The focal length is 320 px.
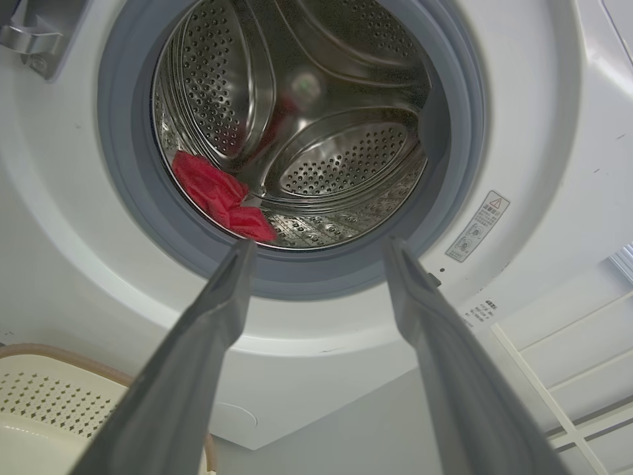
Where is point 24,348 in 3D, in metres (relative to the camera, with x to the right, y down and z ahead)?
(-0.314, 0.119, 0.349)

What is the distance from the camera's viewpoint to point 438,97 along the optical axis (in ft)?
0.90

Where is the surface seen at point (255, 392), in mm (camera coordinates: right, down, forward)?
(-87, 222, 470)

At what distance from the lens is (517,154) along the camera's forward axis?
283mm

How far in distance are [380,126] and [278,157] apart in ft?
0.72

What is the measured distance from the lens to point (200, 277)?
374 millimetres

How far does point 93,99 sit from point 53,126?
4.9 centimetres

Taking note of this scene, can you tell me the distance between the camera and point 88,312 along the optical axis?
381 millimetres

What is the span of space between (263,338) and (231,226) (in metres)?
0.15

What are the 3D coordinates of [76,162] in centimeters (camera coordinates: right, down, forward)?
(-22.2, -6.9, 30.1)

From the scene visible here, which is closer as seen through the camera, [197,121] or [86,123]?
[86,123]

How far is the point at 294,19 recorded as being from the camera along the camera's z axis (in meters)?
0.54

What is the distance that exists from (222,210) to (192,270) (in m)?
0.09

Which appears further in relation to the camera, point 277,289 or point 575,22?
point 277,289

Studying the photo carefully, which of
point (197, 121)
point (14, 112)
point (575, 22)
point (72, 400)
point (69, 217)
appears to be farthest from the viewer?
point (197, 121)

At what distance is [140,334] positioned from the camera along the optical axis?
1.311ft

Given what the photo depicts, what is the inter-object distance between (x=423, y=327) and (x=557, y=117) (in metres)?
0.28

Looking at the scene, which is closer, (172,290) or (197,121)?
(172,290)

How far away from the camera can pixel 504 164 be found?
289 millimetres

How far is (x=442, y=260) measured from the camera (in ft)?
1.16

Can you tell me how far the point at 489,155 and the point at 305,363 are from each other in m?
0.33

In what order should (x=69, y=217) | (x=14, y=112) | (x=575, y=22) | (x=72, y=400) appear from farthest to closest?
1. (x=72, y=400)
2. (x=69, y=217)
3. (x=14, y=112)
4. (x=575, y=22)

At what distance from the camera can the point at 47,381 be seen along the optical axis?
38.6cm
